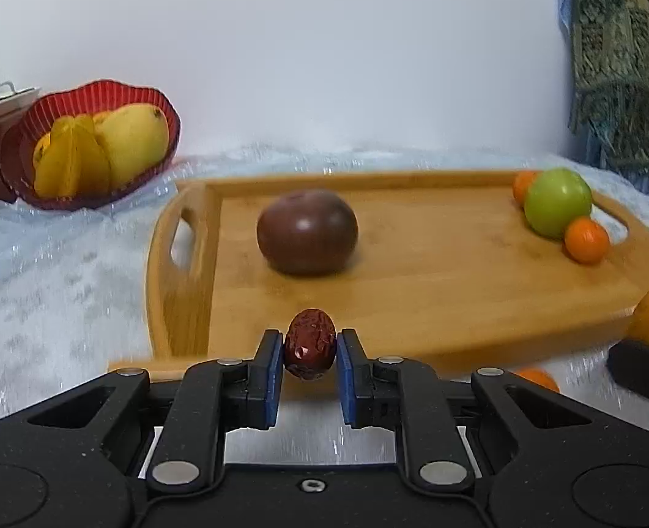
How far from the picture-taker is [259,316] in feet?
0.853

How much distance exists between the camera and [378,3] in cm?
63.4

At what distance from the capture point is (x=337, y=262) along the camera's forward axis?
0.291m

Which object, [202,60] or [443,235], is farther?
[202,60]

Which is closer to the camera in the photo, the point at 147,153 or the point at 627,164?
the point at 147,153

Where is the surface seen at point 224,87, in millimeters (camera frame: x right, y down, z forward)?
(-155, -273, 661)

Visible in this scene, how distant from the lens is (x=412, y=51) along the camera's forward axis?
680 mm

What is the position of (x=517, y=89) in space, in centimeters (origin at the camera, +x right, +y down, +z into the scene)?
(35.5, -31.1, 73.8)

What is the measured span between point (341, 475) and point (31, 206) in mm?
449

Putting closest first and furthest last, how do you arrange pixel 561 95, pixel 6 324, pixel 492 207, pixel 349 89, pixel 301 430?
pixel 301 430
pixel 6 324
pixel 492 207
pixel 349 89
pixel 561 95

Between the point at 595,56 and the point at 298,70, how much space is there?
1.761 ft

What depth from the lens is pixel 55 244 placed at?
13.83 inches

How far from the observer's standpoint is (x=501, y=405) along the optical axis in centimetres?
8.2

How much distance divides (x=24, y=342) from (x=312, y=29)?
0.599 meters

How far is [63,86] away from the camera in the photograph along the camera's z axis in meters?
0.605

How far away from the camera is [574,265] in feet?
1.016

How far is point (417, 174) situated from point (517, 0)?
500 millimetres

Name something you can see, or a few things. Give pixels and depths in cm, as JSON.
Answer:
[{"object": "wooden tray", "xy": [437, 297], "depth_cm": 28.0}, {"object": "small red date", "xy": [311, 352], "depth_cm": 14.6}, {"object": "red bowl", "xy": [57, 106], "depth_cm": 49.5}, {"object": "green apple", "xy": [557, 203], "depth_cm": 32.5}, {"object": "dark purple fruit", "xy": [307, 231], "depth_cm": 27.9}, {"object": "small tangerine", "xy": [585, 241], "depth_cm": 30.0}]
